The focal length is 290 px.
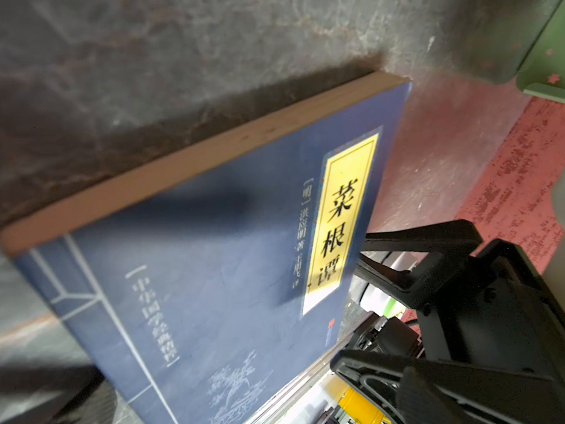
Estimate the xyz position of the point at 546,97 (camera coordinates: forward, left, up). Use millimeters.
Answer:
(337, -279, 114)

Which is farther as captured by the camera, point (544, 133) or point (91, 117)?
point (544, 133)

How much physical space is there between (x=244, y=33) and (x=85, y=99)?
3.8cm

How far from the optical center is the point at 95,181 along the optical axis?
0.06 meters

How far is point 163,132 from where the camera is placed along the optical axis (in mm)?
65

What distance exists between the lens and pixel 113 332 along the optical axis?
0.220ft

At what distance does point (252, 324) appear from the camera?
11.8 cm

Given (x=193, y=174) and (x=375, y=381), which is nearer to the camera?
(x=193, y=174)

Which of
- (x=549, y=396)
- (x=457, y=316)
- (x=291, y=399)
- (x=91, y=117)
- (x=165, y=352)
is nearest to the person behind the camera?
(x=91, y=117)

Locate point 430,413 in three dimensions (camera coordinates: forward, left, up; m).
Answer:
(0.080, -0.040, -0.052)

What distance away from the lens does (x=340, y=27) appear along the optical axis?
94 mm

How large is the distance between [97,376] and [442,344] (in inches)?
7.09

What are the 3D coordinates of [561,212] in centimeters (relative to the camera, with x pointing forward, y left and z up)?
(12.0, -10.6, 0.0)

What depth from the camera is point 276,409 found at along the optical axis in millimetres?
303

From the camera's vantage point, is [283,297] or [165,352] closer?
[165,352]

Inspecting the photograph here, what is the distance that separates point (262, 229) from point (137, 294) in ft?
0.13

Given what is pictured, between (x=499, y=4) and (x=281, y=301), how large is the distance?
21.4 centimetres

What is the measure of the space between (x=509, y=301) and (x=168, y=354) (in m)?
0.16

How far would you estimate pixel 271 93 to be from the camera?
0.08 meters

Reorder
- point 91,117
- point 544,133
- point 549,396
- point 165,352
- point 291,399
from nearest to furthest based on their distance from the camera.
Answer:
1. point 91,117
2. point 165,352
3. point 549,396
4. point 291,399
5. point 544,133

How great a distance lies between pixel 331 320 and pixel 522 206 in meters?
0.65

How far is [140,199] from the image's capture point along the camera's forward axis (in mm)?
57

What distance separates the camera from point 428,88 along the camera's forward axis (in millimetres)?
175
